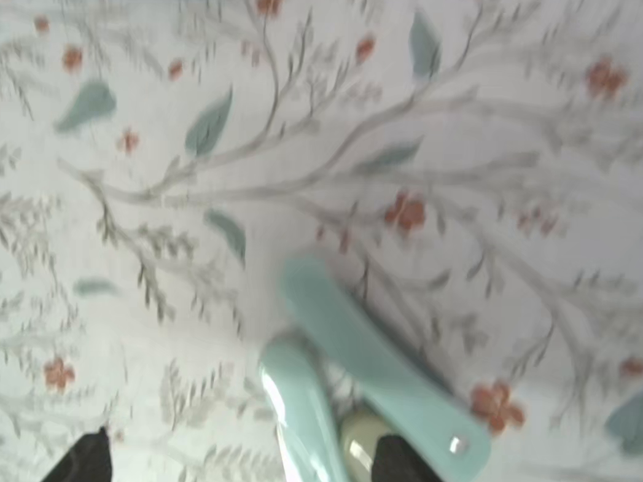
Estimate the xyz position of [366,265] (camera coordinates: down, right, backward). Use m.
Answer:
(0.009, 0.017, -0.180)

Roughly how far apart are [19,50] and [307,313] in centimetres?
18.6

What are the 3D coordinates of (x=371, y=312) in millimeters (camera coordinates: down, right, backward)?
(27, 19, -179)

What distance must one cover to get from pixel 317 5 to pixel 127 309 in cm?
15.4

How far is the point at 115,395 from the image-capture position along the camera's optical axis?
170 mm

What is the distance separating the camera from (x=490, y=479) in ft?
0.581

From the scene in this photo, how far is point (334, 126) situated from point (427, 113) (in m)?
0.039

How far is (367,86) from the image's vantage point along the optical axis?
185mm

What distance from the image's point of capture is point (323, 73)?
0.184 meters

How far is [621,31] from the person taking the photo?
0.625 ft

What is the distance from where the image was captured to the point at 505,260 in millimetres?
183

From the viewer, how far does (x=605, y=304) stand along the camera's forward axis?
0.183 meters

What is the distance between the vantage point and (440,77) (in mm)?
186

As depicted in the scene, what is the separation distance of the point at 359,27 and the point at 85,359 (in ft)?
0.606

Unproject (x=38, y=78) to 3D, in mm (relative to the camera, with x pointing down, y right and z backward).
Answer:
(-75, -140, -179)

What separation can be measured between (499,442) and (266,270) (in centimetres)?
10.9

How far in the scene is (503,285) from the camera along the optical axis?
182 mm

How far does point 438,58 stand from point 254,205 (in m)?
0.098
